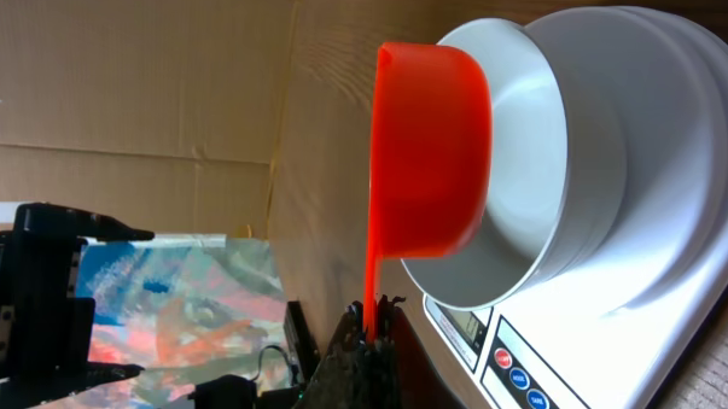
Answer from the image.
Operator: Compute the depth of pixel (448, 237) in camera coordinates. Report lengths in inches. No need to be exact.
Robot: about 4 in
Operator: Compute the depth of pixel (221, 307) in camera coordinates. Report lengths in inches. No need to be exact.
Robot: about 44 in
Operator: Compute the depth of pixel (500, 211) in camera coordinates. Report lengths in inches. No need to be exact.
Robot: about 8 in
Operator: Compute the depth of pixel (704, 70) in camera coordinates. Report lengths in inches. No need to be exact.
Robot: about 5 in
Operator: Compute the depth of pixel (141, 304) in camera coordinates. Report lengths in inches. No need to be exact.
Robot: about 40 in
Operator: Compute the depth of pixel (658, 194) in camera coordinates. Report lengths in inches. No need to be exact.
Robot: about 5 in
